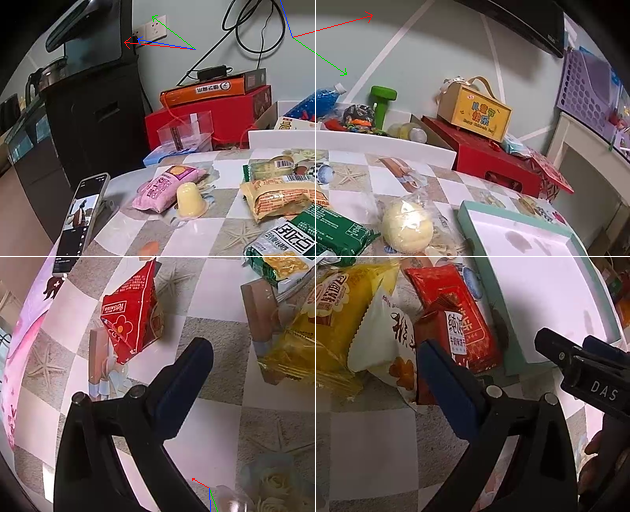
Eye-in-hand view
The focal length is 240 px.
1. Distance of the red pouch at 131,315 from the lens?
The camera is separated from the red pouch at 131,315 by 0.129 m.
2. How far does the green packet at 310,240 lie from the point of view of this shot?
Looking through the camera, the green packet at 310,240 is about 0.209 m away.
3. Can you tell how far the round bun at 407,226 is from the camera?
From where the picture was taken, the round bun at 407,226 is about 0.224 m away.
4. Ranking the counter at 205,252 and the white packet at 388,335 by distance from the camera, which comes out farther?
From the camera's viewpoint, the farther of the counter at 205,252 and the white packet at 388,335 is the counter.
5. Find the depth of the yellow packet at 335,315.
The picture puts the yellow packet at 335,315 at a depth of 0.138 m.
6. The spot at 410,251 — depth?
The depth at the spot at 410,251 is 0.235 m.
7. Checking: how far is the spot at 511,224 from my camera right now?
From the lens, the spot at 511,224 is about 0.275 m away.
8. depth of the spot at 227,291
In this image, the depth of the spot at 227,291 is roughly 0.203 m.
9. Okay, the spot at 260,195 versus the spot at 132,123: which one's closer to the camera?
Depth-wise, of the spot at 260,195 and the spot at 132,123, the nearer is the spot at 260,195.
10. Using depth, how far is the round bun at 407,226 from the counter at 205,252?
Measured point to point, the round bun at 407,226 and the counter at 205,252 are 0.206 m apart.
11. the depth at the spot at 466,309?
From the lens, the spot at 466,309 is about 0.186 m away.
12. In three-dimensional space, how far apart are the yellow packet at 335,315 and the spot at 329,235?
Between the yellow packet at 335,315 and the spot at 329,235, the distance is 0.100 m.
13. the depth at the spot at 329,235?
The spot at 329,235 appears at a camera distance of 0.219 m.
